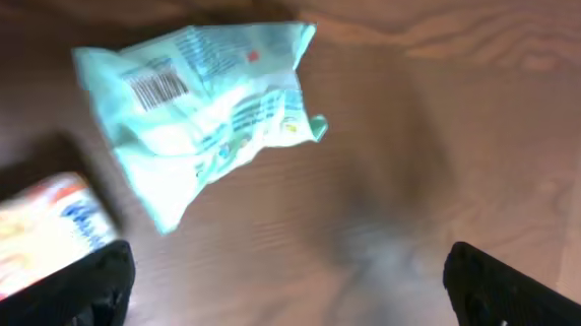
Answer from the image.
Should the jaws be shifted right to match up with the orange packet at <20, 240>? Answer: No.
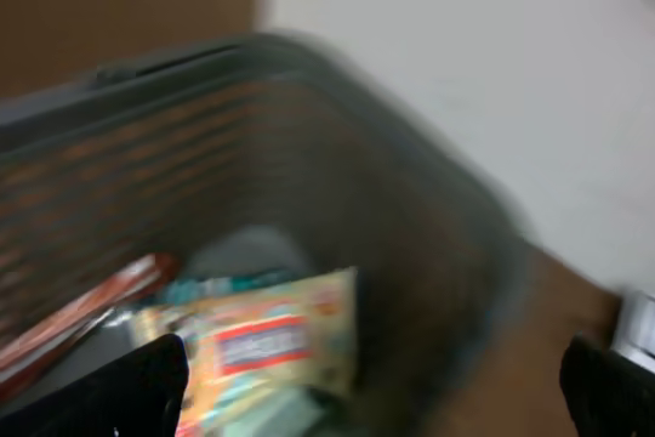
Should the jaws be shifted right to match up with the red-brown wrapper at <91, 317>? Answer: No.
